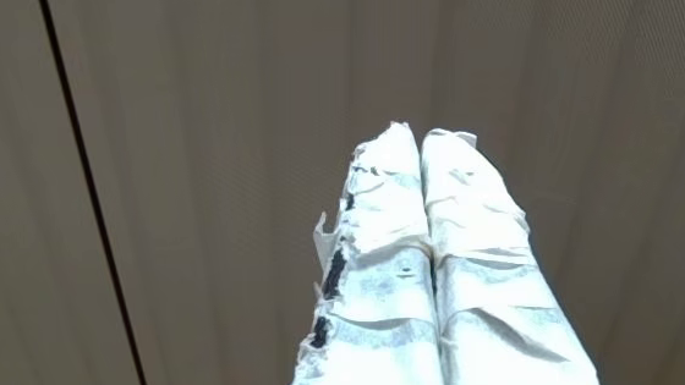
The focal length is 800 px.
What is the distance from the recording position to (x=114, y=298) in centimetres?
53.4

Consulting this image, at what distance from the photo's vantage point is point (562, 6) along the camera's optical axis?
1.229 feet

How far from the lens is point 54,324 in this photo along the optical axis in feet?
1.82

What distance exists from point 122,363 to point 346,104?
28.8 cm

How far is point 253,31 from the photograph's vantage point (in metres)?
0.39

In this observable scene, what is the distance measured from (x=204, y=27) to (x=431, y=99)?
12.0cm

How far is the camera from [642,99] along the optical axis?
1.336ft

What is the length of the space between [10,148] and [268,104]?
0.15 m

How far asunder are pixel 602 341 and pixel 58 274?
0.36 metres

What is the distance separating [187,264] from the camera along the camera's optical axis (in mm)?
508

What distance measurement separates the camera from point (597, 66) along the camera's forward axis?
395 millimetres

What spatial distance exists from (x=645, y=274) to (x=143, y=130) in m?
0.31

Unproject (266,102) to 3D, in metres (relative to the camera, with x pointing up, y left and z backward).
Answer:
(0.048, 0.041, -0.421)

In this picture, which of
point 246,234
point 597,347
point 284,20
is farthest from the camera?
point 597,347

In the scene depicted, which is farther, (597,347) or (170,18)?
(597,347)

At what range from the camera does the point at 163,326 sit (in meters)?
0.55

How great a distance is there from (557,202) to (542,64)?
95mm

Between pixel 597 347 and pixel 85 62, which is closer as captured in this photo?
pixel 85 62

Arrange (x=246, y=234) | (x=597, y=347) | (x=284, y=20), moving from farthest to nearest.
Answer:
(x=597, y=347), (x=246, y=234), (x=284, y=20)

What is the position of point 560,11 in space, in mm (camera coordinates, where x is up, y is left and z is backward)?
(86, -102, -377)

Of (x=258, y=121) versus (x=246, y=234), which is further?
(x=246, y=234)

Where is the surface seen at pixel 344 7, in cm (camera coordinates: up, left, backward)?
(8.8, 0.0, -38.1)

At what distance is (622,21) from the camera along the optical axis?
378mm
